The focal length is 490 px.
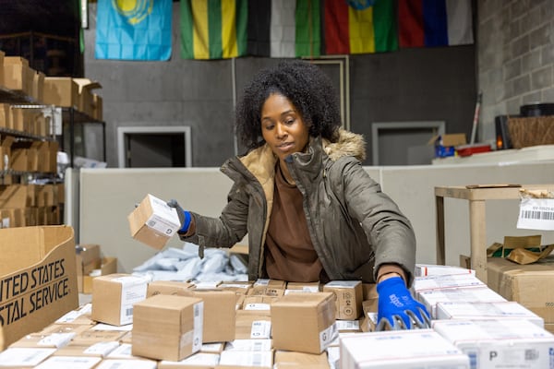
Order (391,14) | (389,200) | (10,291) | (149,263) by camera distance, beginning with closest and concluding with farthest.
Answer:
(10,291) < (389,200) < (149,263) < (391,14)

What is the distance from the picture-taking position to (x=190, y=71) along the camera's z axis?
21.3 ft

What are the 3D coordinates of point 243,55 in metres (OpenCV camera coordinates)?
(-0.44, -1.68, 6.34)

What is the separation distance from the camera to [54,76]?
213 inches

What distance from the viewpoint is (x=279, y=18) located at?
629 cm

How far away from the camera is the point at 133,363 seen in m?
0.96

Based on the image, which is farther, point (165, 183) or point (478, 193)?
point (165, 183)

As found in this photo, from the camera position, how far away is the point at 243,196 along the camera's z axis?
1919 mm

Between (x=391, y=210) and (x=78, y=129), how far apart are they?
5859mm

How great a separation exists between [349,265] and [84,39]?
5893mm

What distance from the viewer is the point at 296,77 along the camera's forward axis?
1.85m

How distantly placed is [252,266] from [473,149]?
3855mm

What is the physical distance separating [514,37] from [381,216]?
15.8 ft

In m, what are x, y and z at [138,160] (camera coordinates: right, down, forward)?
(-1.91, -0.34, 6.74)

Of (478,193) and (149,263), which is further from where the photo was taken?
(149,263)

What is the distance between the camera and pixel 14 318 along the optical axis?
1.23 metres

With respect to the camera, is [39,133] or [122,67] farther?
[122,67]

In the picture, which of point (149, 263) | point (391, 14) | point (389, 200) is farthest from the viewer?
point (391, 14)

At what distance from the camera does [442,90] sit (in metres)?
6.50

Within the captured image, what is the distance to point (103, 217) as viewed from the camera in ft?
12.1

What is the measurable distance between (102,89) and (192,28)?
4.78ft

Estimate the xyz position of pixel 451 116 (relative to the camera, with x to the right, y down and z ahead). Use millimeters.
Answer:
(2323, -906, 6504)

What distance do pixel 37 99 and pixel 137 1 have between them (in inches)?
98.8
